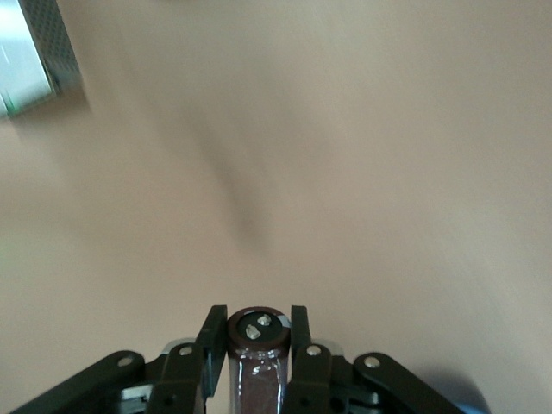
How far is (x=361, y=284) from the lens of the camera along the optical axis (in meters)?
0.276

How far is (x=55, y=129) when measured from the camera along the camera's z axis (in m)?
0.322

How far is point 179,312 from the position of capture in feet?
1.088

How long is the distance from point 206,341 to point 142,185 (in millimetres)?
222

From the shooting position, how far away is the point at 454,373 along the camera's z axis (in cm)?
27.2

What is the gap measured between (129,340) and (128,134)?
0.715ft

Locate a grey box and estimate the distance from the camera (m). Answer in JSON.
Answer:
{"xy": [34, 52], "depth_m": 0.268}

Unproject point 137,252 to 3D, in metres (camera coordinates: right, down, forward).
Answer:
(-0.139, 0.041, 0.329)

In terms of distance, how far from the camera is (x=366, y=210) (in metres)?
0.262

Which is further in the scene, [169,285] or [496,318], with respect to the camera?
[169,285]

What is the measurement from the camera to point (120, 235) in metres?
0.330

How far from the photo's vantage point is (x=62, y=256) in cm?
35.7

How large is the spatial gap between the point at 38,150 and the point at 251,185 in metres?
0.228

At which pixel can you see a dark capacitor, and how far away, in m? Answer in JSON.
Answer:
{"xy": [257, 370], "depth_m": 0.138}

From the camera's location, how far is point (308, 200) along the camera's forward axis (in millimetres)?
273

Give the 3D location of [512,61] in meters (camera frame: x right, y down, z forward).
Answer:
(0.153, -0.097, 0.216)

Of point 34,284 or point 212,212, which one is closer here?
point 212,212

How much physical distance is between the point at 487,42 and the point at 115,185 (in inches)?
12.69

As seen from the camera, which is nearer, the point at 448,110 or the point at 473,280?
the point at 448,110
